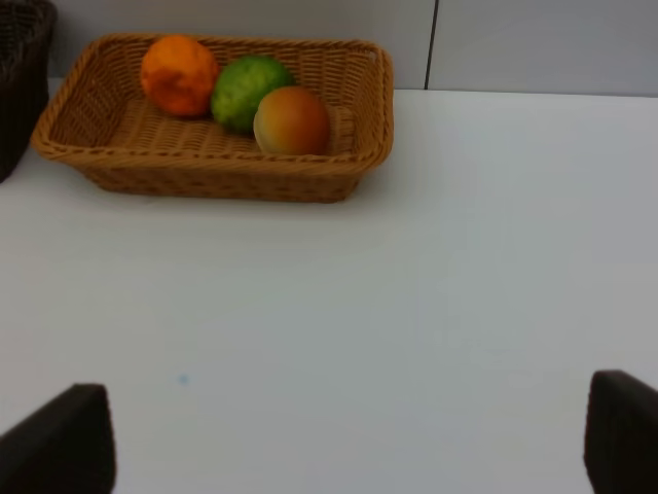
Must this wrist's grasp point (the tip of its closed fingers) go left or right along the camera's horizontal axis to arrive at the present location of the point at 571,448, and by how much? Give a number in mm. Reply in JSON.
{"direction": "right", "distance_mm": 151}

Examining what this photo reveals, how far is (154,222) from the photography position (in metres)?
0.54

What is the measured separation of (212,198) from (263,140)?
0.238ft

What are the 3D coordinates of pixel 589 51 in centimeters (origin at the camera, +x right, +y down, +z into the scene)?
(26.7, -20.3, 63.8)

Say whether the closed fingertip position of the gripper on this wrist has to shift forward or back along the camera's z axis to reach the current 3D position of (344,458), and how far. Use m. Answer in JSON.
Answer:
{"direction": "forward", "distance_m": 0.275}

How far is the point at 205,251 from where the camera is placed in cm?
51.7

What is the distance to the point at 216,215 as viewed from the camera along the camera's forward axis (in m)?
0.55

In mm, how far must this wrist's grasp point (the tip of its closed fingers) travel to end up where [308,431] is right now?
301

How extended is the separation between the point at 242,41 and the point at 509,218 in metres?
0.31

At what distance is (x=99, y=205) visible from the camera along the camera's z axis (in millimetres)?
557

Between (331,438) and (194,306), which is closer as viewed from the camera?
(331,438)

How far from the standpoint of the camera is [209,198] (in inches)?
22.06

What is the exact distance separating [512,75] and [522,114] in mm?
47

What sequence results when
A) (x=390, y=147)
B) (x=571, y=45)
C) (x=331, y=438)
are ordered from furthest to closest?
(x=571, y=45) → (x=390, y=147) → (x=331, y=438)

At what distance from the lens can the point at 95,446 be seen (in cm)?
11.2

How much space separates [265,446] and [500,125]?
1.349ft

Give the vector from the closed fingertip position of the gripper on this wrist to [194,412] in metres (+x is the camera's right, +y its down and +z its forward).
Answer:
(-0.094, 0.077, 0.297)

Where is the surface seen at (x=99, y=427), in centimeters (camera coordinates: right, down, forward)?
(-4.2, 3.2, 11.4)

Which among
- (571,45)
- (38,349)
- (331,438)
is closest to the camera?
(331,438)

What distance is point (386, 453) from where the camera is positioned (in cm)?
39.7

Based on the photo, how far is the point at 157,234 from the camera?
53.2 centimetres

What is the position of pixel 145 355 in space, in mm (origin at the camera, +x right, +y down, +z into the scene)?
(-131, 75, 448)

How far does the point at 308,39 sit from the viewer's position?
0.62 meters

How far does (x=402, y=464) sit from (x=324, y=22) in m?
0.44

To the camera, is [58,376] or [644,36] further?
[644,36]

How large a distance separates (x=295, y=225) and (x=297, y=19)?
231 mm

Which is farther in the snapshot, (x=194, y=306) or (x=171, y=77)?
(x=171, y=77)
